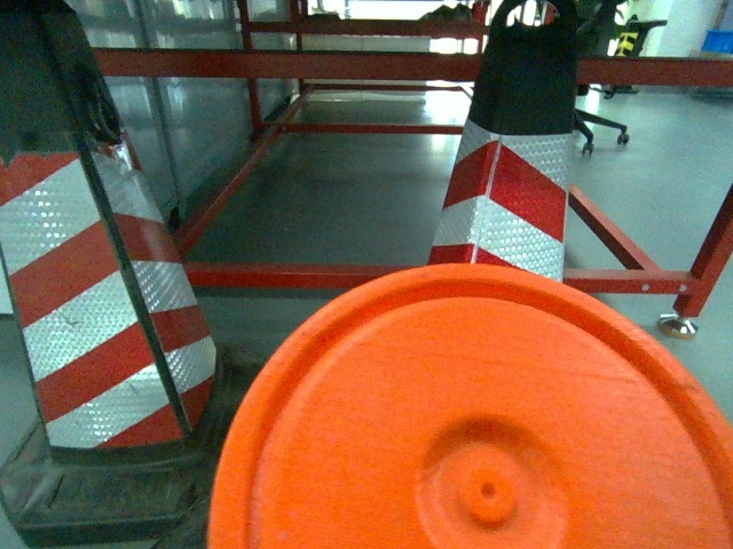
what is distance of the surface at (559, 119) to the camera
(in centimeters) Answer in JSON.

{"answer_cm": 54.4}

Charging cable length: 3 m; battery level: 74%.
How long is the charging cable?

The charging cable is 3 m long.

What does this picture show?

A round orange plastic object fills the foreground, with two red-and-white striped posts with black tops and a red metal frame on a grey floor behind it.

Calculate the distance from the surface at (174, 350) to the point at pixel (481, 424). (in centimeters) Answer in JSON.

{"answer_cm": 62.8}

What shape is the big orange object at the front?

Round, like a disc

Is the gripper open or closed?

No gripper fingers can be clearly seen, so it isn't possible to tell.

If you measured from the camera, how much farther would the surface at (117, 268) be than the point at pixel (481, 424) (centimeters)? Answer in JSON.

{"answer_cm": 45.8}

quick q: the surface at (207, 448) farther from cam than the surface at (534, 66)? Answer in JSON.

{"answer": true}

